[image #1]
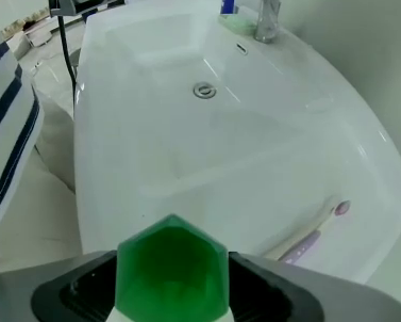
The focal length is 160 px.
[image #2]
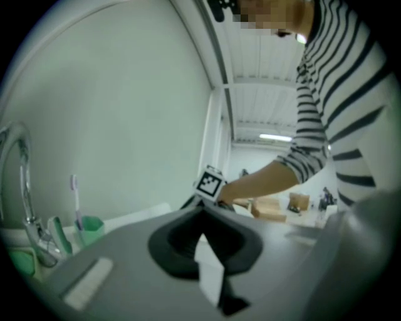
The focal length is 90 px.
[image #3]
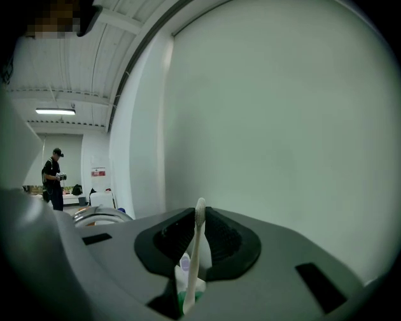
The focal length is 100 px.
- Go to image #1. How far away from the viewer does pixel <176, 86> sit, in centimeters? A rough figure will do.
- Its depth is about 47 cm.
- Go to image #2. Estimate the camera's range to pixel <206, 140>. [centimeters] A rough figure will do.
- I'd estimate 132 cm.
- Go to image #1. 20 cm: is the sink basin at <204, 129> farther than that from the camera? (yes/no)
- Yes.
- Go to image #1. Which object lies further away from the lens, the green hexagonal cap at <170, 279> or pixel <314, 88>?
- Pixel <314, 88> is more distant.
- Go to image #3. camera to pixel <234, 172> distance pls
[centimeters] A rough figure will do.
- That's 25 cm.
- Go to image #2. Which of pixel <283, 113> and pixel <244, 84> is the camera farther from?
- Pixel <283, 113>, it's more distant.
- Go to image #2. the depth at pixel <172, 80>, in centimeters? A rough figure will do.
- Depth: 58 cm.
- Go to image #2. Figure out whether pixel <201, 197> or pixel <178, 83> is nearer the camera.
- That would be pixel <201, 197>.
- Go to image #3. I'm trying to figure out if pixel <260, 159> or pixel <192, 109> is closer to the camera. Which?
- That's pixel <260, 159>.
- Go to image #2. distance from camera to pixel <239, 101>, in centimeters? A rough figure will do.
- Looks like 200 cm.
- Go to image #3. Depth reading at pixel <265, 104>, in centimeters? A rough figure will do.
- 19 cm from the camera.
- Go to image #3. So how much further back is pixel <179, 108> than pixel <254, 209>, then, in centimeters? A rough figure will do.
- I'd say 18 cm.
